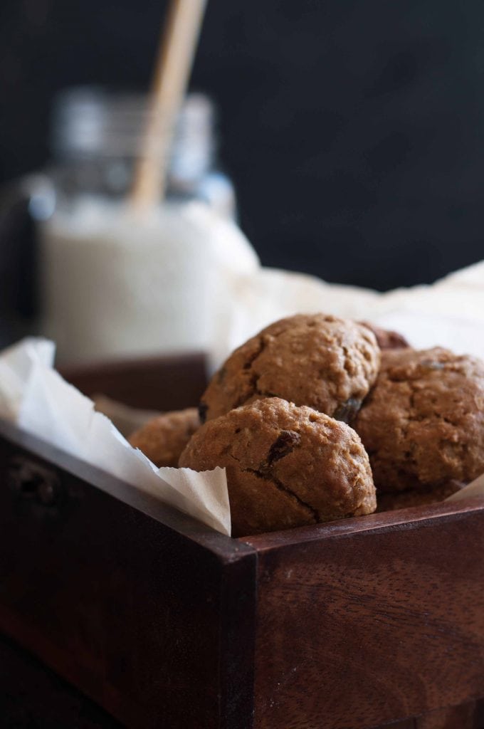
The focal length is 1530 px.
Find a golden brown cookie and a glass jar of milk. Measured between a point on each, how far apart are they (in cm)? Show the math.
Golden brown cookie: at (284, 465), depth ≈ 41.5 cm
Glass jar of milk: at (133, 248), depth ≈ 76.1 cm
Difference in the image plane ≈ 10.7 cm
Depth difference = 76.1 − 41.5 = 34.6 cm
Total distance = √(difference in the image plane² + depth difference²) = √(10.7² + 34.6²) = 36.2 cm
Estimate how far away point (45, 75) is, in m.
0.943
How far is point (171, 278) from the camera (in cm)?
77.2
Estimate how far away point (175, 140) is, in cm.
78.6
